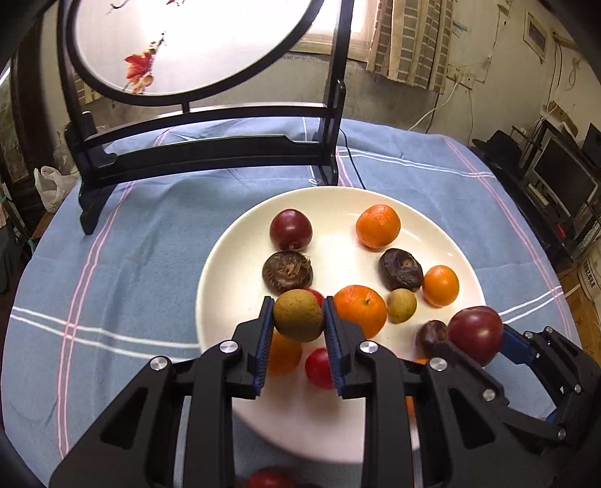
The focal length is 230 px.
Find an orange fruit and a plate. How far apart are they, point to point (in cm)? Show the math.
Orange fruit: at (378, 224), depth: about 20.8 cm
Plate: at (303, 419), depth: about 12.6 cm
Difference across the image: about 15.7 cm
Depth difference = 20.8 - 12.6 = 8.2 cm
Straight-line distance = sqrt(difference across the image^2 + depth difference^2) = sqrt(15.7^2 + 8.2^2) = 17.7 cm
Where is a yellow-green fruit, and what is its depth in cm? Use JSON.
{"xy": [297, 312], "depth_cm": 10.8}
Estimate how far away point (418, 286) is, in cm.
18.6
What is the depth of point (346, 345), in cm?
8.1
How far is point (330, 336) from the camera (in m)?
0.09
